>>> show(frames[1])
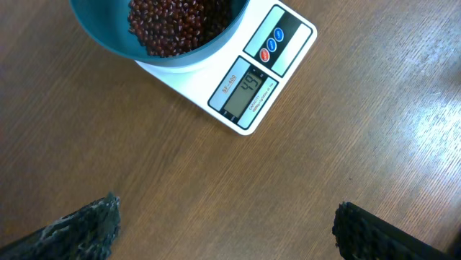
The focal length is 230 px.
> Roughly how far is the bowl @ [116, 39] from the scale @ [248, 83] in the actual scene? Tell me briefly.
Around 14.5 cm, point to point.
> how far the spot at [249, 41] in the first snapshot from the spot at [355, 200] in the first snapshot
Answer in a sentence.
My estimate is 22.0 cm.
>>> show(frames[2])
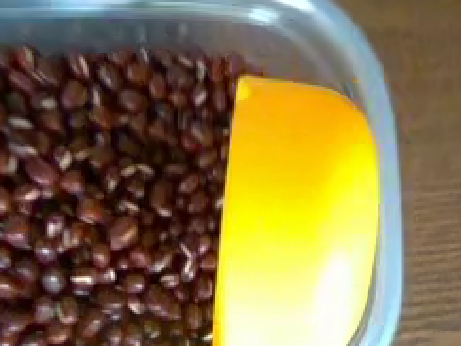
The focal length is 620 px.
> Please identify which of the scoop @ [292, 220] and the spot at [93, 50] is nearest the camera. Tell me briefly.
Closer: the scoop @ [292, 220]
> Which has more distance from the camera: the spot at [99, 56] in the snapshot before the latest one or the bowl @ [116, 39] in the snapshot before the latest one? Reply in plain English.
The spot at [99, 56] in the snapshot before the latest one, I'd say.
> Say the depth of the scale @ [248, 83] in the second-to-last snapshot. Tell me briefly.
Roughly 26.9 cm from the viewpoint.
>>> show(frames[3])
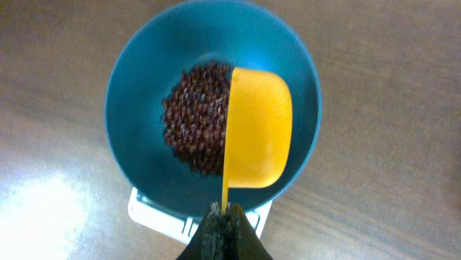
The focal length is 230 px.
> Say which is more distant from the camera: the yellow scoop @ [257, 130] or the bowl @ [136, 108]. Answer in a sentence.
That would be the bowl.
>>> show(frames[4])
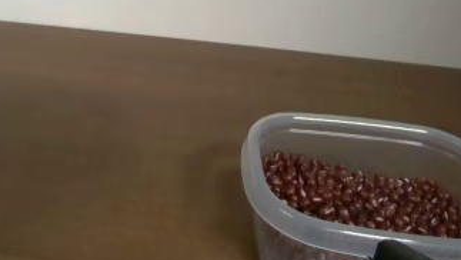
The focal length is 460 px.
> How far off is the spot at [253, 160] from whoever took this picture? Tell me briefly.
Estimated at 29.5 cm.
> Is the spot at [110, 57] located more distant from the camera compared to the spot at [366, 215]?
yes
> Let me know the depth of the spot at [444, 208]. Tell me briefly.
About 33.9 cm.
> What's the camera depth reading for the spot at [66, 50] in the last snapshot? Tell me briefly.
54.1 cm from the camera.
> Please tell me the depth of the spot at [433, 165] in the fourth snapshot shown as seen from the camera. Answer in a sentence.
The spot at [433, 165] in the fourth snapshot shown sits about 35.5 cm away.
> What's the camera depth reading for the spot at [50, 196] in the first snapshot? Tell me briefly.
Roughly 29.8 cm.
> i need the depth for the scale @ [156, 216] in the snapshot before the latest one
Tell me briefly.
26.6 cm, roughly.
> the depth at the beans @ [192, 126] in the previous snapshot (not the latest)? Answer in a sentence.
I'd estimate 23.6 cm.
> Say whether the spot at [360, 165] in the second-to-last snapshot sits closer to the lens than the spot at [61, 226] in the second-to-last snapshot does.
yes
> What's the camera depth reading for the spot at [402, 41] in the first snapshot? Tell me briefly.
Around 27.7 cm.
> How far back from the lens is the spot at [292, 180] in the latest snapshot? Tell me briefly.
Close to 32.5 cm.
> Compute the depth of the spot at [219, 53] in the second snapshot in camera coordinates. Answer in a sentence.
It's about 17.0 cm away.
